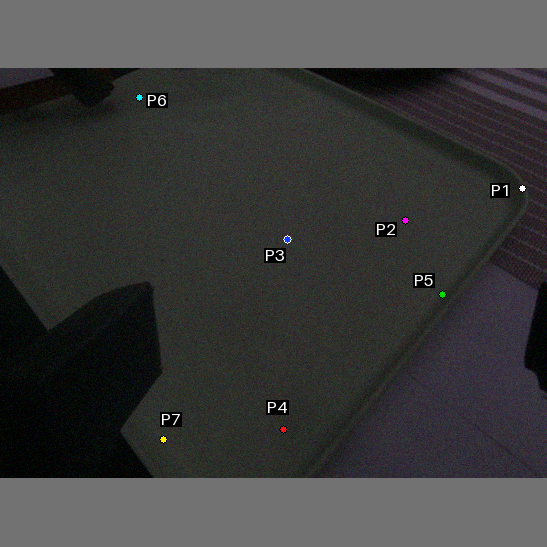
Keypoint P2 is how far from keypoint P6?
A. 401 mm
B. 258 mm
B. 258 mm
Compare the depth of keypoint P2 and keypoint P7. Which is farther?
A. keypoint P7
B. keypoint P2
B. keypoint P2
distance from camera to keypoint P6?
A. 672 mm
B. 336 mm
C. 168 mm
B. 336 mm
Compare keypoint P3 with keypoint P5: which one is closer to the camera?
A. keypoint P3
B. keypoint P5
B. keypoint P5
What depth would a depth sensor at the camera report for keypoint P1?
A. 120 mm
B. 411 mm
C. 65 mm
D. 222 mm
D. 222 mm
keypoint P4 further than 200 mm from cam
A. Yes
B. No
B. No
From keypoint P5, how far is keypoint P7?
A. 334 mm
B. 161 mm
B. 161 mm
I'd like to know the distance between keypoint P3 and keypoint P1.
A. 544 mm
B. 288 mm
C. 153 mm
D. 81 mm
C. 153 mm
